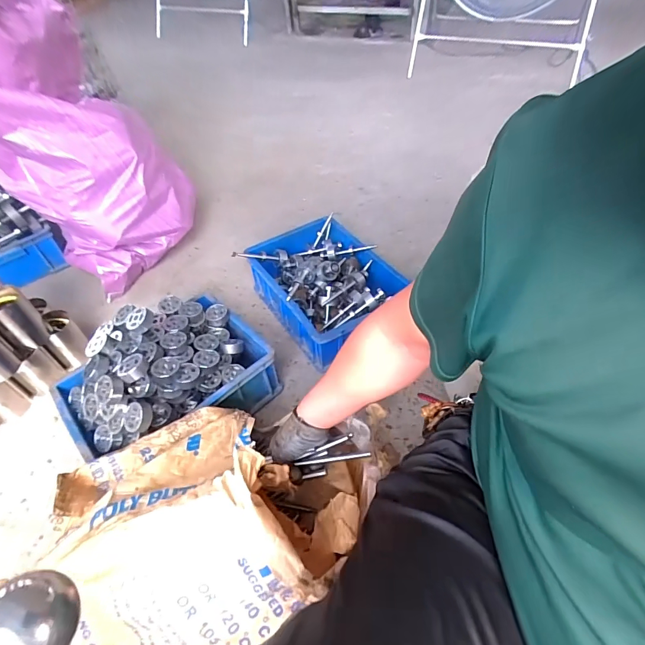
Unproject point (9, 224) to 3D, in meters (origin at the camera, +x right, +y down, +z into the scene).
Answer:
(-0.922, -0.289, 1.146)

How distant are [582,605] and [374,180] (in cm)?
154.1

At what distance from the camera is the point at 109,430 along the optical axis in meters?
0.736

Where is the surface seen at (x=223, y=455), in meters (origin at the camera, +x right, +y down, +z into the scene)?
(-0.171, 0.230, 0.670)

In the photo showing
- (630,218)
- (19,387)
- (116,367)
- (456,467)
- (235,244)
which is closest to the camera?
(630,218)

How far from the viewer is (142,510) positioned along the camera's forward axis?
1.710ft

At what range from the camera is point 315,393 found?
23.55 inches

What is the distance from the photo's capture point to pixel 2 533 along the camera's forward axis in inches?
29.97

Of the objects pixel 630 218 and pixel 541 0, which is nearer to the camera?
pixel 630 218

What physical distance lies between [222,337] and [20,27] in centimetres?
86.0

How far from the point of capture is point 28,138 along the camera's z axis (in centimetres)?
91.6

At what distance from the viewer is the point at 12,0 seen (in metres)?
1.051

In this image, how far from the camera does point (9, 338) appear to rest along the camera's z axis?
2.846ft

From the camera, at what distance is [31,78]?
0.918m

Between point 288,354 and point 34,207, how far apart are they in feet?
2.583

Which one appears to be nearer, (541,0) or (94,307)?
(94,307)

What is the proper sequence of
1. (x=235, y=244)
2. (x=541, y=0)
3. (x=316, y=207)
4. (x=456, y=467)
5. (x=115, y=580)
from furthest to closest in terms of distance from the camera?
(x=541, y=0), (x=316, y=207), (x=235, y=244), (x=115, y=580), (x=456, y=467)

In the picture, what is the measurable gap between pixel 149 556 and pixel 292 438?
242mm

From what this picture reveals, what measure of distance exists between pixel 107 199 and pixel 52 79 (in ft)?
1.370

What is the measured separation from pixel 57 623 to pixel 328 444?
21.77 inches

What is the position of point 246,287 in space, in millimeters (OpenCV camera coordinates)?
(-236, -107, 1206)

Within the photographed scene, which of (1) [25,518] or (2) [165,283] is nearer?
(1) [25,518]

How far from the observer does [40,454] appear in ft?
2.819
